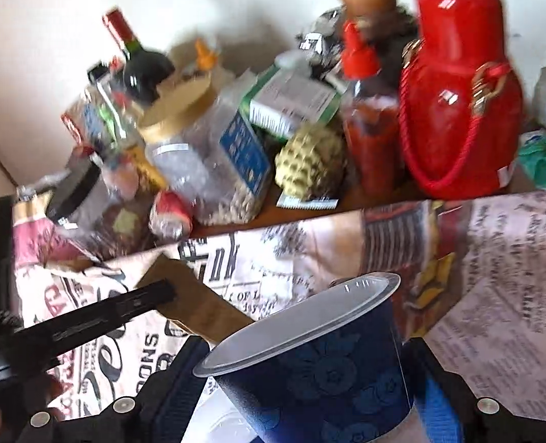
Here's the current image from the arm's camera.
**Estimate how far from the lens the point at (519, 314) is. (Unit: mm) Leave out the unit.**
185

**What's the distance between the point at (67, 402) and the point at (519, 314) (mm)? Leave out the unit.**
537

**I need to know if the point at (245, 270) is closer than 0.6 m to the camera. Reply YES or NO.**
YES

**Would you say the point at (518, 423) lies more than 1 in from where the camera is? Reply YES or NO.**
YES

